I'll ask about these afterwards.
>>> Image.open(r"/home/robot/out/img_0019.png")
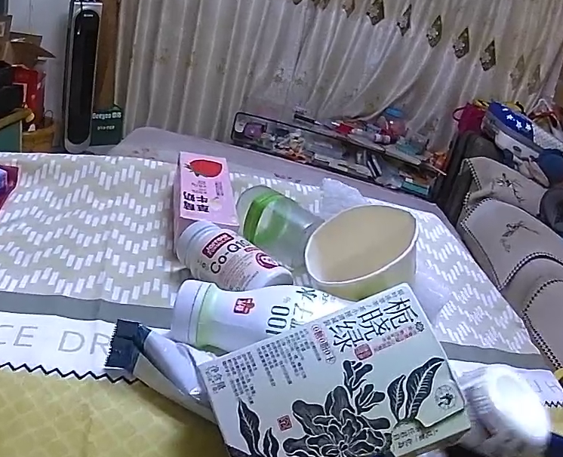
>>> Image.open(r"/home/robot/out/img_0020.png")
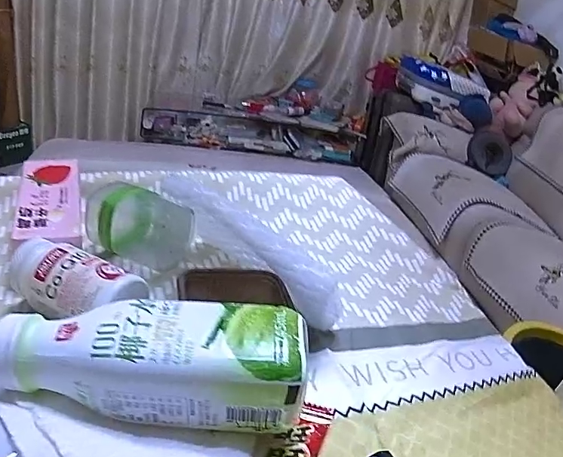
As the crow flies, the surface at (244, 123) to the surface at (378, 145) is 75.9 centimeters.
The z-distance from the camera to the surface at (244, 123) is 262.8 centimeters.
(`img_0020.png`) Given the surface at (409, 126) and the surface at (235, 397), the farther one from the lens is the surface at (409, 126).
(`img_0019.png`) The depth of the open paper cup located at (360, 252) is 31.0 centimeters.
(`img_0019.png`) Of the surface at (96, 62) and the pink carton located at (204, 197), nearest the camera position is the pink carton located at (204, 197).
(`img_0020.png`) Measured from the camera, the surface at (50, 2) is 231.0 centimeters away.
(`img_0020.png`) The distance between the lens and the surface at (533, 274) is 127.8 centimeters.
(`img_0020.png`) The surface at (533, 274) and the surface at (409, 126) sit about 118.2 centimeters from each other.
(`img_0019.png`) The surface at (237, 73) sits 283.4 centimeters from the camera.
